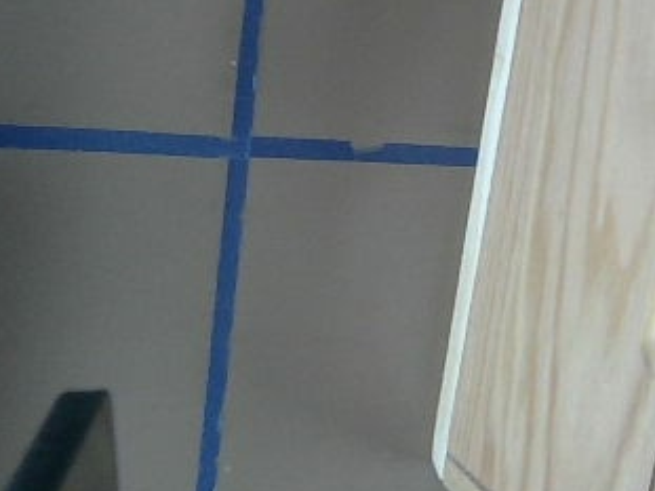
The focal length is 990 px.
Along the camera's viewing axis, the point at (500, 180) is 464 mm out.
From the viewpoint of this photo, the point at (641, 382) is 364 mm away.
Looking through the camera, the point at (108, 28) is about 410 mm away.
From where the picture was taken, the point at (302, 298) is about 470 mm away.
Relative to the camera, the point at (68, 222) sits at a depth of 424 mm.
